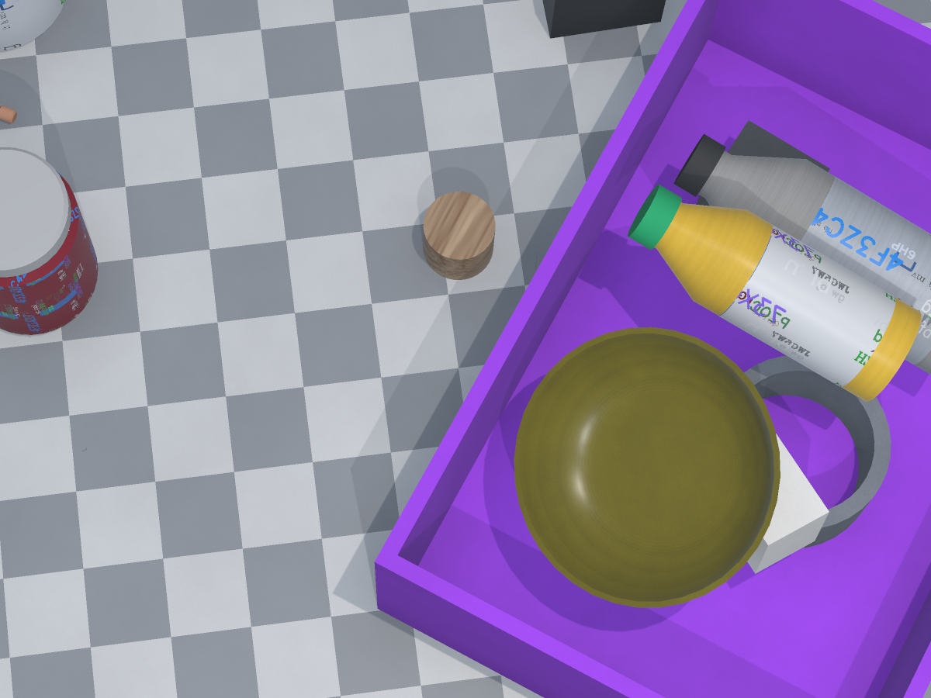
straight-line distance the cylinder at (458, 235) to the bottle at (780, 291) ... 0.20 m
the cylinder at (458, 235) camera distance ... 1.35 m
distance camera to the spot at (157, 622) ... 1.32 m
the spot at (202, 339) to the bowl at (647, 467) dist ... 0.26 m
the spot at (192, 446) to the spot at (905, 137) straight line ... 0.43 m
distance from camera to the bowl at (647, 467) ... 1.26 m
